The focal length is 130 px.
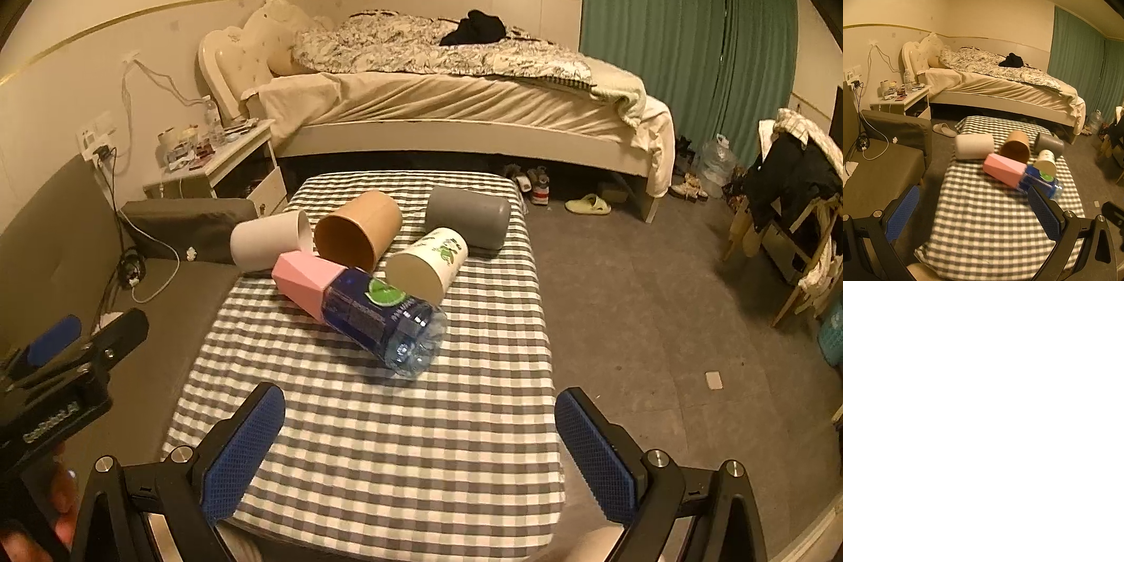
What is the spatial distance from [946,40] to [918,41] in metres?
1.18

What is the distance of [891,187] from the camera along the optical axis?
44.9 cm

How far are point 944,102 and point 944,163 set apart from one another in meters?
0.66

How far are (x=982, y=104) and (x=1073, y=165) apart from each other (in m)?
1.16

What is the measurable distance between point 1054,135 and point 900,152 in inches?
61.97

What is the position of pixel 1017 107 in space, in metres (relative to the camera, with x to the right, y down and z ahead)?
(0.346, -0.341, 1.289)

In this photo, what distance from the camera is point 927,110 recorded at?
4.029ft

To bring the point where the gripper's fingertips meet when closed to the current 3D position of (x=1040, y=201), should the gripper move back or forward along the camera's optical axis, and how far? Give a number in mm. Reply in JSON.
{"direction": "back", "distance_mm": 42}

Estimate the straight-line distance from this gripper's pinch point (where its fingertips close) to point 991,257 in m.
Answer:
0.18

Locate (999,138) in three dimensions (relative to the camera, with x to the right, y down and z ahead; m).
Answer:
(0.059, -0.008, 0.476)

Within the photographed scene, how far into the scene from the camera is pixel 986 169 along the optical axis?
321 mm

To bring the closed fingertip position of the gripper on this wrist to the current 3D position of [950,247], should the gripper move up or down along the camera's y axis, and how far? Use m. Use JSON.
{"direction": "down", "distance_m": 0.155}

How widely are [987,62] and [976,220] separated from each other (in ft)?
5.91

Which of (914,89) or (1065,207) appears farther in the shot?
(914,89)

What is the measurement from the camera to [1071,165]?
116.2 centimetres

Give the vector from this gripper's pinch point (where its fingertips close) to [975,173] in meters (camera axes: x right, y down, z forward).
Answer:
(-0.010, 0.043, 0.210)

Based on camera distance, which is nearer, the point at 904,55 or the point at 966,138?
the point at 966,138

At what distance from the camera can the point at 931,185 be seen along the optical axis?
2.682ft

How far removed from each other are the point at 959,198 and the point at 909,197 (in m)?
0.21

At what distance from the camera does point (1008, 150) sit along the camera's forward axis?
365 millimetres

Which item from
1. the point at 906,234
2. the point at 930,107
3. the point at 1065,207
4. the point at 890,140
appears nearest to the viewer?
the point at 1065,207

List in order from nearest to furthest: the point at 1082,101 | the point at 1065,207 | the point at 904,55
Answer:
1. the point at 1065,207
2. the point at 904,55
3. the point at 1082,101

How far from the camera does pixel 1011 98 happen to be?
126.4 centimetres

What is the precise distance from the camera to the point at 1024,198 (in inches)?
11.52

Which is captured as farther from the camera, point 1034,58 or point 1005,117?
point 1034,58

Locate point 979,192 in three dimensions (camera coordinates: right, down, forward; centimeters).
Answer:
(-0.8, 12.1, 29.4)

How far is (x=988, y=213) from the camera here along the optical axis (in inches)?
9.94
